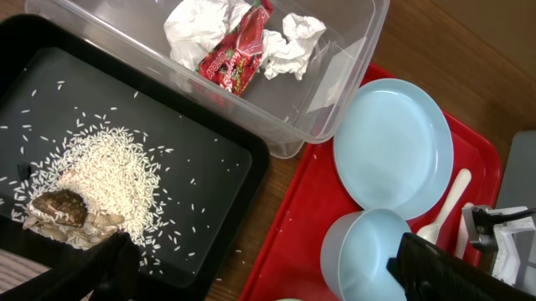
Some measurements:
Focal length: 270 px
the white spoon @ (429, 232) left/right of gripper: right
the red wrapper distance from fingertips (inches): 10
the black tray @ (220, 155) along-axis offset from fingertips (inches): 8
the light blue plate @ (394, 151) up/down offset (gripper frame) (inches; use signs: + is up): -4
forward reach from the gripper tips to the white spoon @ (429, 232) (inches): 8
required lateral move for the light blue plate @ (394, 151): right
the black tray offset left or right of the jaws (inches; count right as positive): -2
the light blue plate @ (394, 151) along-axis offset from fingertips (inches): 10
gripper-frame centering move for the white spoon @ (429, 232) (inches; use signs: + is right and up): [8, -7]
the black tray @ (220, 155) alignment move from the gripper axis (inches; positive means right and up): [-2, -3]
